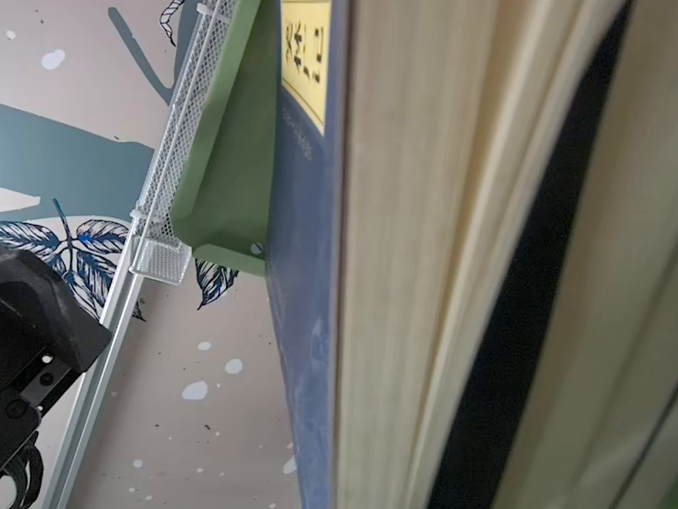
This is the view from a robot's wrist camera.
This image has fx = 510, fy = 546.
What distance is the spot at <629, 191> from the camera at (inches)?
about 2.5 inches
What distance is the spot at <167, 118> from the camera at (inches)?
about 22.5 inches
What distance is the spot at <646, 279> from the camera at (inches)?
about 2.8 inches
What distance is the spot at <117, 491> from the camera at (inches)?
about 29.4 inches
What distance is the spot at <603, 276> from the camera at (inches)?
about 2.7 inches
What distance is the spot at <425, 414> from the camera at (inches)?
about 2.5 inches
